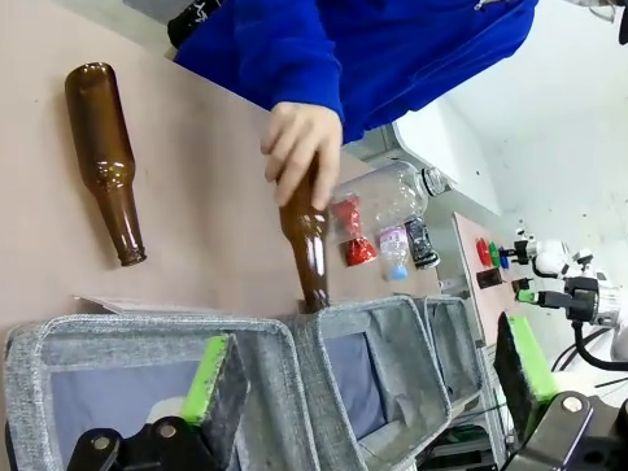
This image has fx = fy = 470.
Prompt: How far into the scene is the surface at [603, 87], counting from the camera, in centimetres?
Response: Measured from the camera, the surface at [603, 87] is 258.0 cm away.

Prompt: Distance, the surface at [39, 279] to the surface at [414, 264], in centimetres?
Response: The real-world distance between the surface at [39, 279] and the surface at [414, 264] is approximately 86.6 cm.

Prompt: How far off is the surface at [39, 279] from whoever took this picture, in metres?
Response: In camera coordinates, the surface at [39, 279] has a depth of 0.350 m.

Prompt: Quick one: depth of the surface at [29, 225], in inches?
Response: Measured from the camera, the surface at [29, 225] is 13.9 in away.

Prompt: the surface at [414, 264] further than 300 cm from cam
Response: no

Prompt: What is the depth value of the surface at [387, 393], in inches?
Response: The surface at [387, 393] appears at a camera distance of 29.8 in.

